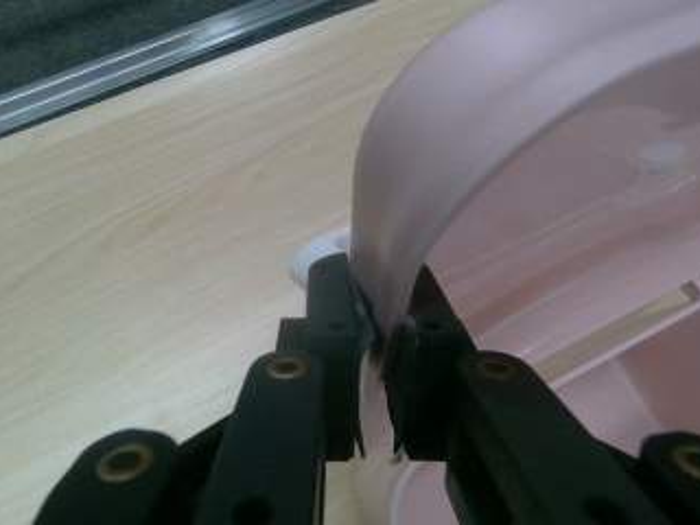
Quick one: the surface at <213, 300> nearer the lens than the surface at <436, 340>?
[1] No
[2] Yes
[1]
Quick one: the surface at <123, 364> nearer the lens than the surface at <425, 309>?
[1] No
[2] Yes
[1]
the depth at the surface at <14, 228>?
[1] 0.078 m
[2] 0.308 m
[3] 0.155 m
[2]
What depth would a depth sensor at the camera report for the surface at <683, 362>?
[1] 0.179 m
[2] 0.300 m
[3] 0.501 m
[2]
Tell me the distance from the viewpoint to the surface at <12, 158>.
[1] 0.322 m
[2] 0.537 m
[1]
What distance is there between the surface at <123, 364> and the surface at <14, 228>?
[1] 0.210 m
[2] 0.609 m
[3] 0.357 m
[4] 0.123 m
[4]
